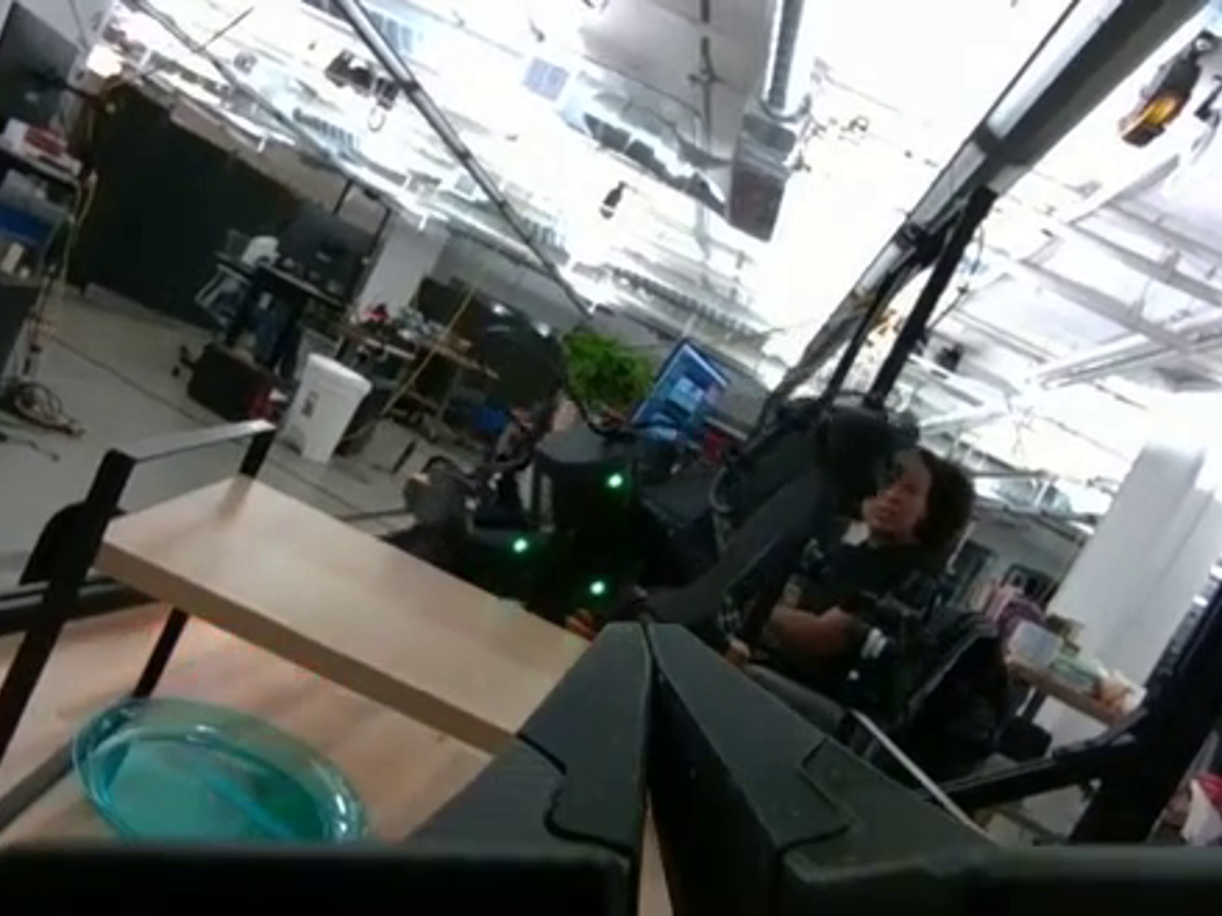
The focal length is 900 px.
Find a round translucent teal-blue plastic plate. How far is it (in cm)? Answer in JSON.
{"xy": [196, 778], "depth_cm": 50.0}
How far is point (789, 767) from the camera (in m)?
0.068
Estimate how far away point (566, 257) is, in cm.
496.0
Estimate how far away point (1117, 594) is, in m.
3.856
